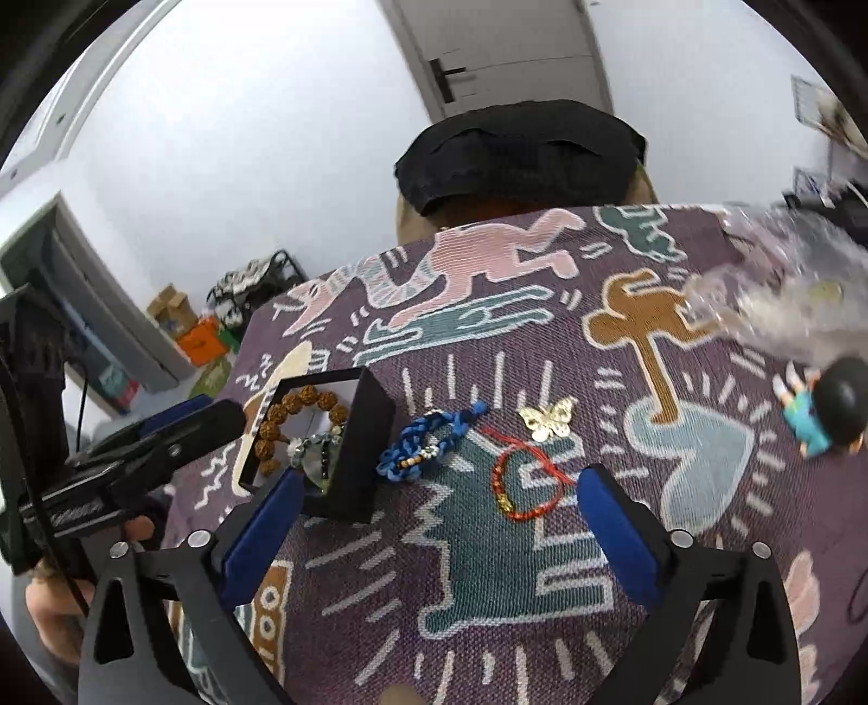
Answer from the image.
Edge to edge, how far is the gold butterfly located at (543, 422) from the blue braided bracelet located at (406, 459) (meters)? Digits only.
0.027
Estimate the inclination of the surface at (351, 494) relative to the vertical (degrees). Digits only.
0
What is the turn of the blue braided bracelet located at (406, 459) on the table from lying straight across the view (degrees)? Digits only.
41
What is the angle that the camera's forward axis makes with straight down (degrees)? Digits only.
48
